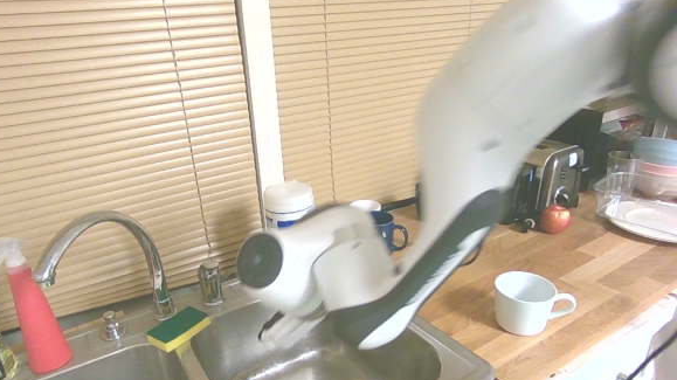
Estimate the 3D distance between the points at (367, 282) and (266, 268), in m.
0.116
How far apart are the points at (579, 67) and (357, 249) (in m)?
0.280
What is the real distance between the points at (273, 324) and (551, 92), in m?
0.468
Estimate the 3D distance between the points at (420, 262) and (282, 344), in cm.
33.2
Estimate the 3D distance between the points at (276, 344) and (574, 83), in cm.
51.6
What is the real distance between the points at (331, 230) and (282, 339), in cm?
23.4
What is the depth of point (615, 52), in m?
0.351
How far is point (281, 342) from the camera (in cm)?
70.6
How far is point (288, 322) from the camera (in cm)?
68.8
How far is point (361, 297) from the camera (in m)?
0.511
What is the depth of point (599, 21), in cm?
33.8
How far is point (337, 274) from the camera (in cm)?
53.6
